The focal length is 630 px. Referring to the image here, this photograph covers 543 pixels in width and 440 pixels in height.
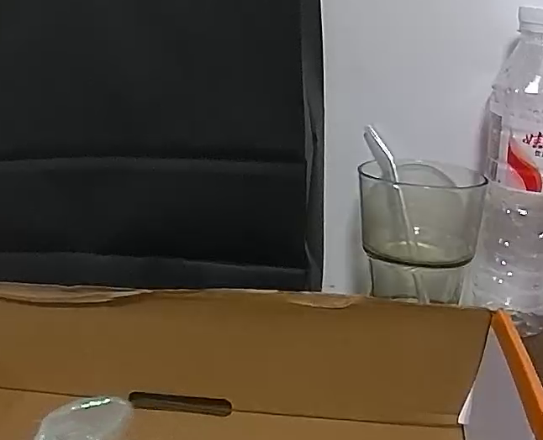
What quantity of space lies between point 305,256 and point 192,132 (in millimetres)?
94

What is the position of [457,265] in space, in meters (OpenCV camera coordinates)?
(0.121, 0.026, 0.395)

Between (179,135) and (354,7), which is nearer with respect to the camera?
(179,135)

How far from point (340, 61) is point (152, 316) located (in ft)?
0.764

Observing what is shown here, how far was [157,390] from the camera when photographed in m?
0.330

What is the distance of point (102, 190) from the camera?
1.224 ft

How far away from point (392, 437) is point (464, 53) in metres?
0.271

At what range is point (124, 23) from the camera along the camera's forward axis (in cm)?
34.3

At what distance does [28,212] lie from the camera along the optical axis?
386 mm

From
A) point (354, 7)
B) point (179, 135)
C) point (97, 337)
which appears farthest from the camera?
point (354, 7)

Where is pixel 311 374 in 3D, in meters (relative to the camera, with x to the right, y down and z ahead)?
(0.021, 0.078, 0.311)

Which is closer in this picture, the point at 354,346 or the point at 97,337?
the point at 354,346

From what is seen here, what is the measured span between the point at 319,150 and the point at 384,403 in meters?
0.167

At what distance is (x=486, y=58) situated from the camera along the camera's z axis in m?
0.419

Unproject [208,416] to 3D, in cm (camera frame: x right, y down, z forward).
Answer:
(-3.4, 10.4, 32.0)

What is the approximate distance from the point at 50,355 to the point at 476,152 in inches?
12.64

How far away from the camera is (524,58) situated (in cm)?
38.2

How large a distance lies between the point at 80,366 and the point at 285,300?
12.6cm

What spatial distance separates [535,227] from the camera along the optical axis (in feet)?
1.281

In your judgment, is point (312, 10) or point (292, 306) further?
point (312, 10)

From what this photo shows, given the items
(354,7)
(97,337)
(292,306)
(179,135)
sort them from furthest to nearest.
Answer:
1. (354,7)
2. (179,135)
3. (97,337)
4. (292,306)

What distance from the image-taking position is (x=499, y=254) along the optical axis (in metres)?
0.402

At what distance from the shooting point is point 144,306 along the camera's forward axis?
315 mm
